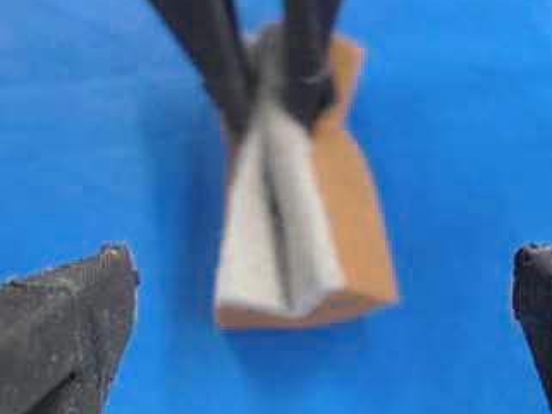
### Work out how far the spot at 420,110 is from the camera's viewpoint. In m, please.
0.385

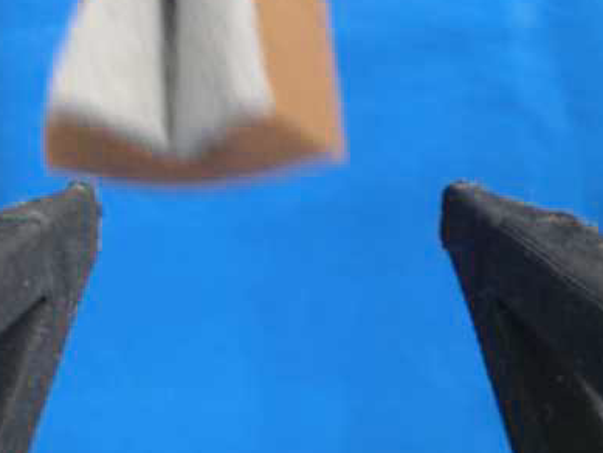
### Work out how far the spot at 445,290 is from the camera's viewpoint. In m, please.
0.327

